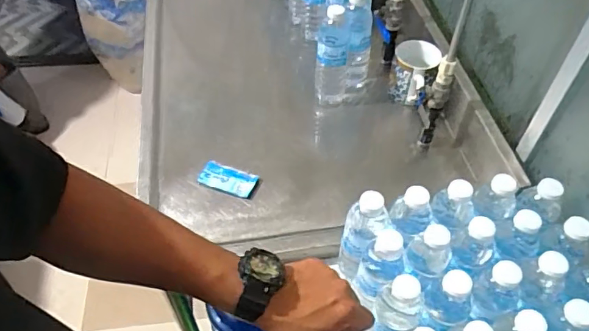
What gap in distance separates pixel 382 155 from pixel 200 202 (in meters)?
0.343

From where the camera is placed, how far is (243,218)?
80.4cm

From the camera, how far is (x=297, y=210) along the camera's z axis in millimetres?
818

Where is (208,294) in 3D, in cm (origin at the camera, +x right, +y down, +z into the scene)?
(-8.3, 12.5, 46.5)

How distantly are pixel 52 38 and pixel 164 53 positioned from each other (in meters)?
1.454

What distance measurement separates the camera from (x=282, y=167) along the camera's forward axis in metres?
0.879

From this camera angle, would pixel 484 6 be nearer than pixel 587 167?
No

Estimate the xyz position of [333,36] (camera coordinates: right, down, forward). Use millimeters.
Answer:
(72, -241, 902)

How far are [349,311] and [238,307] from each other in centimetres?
11.2

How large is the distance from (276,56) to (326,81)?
28.4 cm

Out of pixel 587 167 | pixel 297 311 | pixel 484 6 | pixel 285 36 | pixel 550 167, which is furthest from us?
pixel 285 36

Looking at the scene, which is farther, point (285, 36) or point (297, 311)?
point (285, 36)

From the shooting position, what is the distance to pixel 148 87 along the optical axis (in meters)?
1.002

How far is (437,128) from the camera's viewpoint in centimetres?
89.3

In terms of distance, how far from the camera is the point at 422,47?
93.1 cm

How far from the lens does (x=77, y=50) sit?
2.266 metres

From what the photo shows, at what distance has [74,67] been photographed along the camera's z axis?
222.1 centimetres

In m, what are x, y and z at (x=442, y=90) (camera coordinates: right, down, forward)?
(0.240, -0.121, 0.784)

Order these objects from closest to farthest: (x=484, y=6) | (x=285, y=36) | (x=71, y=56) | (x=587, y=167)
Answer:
(x=587, y=167) < (x=484, y=6) < (x=285, y=36) < (x=71, y=56)

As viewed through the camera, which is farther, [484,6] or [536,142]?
[484,6]

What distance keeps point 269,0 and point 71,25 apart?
1.506m

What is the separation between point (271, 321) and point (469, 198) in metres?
0.324

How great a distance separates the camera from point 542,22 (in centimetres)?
81.3
